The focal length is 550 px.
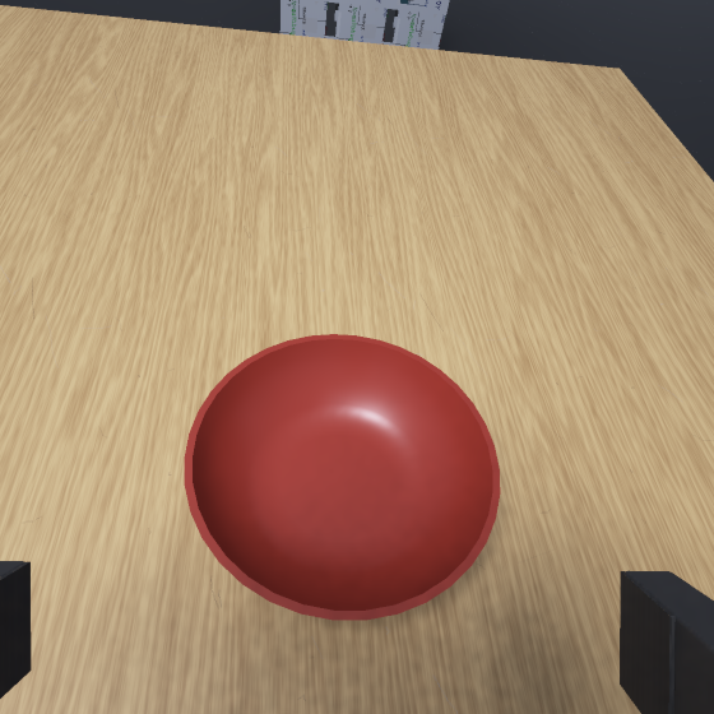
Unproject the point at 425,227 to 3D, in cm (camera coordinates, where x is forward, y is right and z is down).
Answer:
(37.3, 4.7, -8.8)

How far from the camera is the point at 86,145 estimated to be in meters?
0.385

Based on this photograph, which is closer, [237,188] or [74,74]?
[237,188]

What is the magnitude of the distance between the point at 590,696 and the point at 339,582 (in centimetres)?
10.2

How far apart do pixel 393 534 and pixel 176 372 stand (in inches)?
5.20

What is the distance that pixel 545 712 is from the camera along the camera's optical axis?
19.9cm

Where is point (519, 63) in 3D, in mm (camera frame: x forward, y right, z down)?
(572, 170, -308)

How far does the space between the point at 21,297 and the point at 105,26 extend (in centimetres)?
35.6

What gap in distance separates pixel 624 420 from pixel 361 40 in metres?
2.019

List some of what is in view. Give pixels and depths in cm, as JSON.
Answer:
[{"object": "bowl", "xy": [342, 477], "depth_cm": 24.3}]

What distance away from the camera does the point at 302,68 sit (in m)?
0.503

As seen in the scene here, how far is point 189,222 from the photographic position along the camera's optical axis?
0.347 metres

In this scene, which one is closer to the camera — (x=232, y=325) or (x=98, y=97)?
(x=232, y=325)

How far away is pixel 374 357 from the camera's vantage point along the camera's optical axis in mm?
259

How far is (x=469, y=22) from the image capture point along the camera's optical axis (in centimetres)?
247.2

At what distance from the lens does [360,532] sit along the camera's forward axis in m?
0.228

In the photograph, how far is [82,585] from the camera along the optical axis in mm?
206

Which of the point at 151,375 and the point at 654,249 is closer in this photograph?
the point at 151,375
